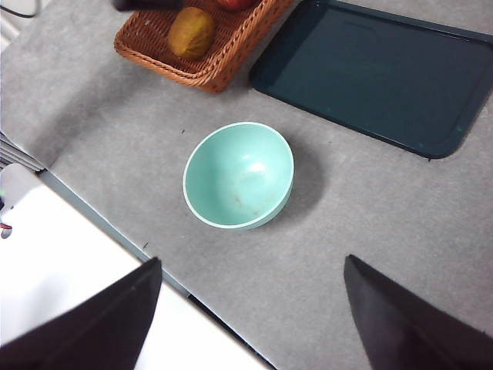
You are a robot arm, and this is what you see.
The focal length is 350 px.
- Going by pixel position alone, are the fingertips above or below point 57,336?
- Above
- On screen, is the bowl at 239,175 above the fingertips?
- Yes
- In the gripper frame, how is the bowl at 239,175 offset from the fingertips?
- Left 1.7 centimeters, down 6.9 centimeters and forward 28.8 centimeters
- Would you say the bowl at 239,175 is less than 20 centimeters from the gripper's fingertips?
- No
